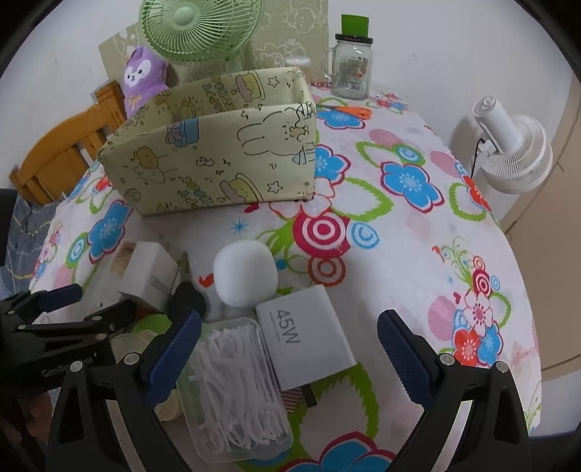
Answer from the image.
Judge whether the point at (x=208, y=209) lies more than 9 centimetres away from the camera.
Yes.
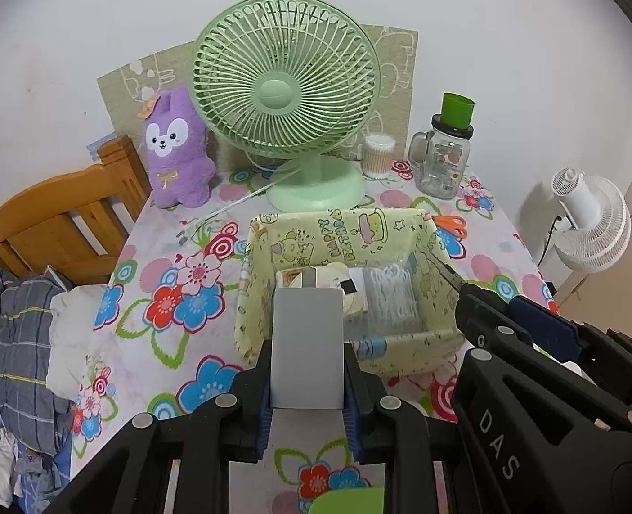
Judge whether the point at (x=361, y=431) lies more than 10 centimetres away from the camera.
No.
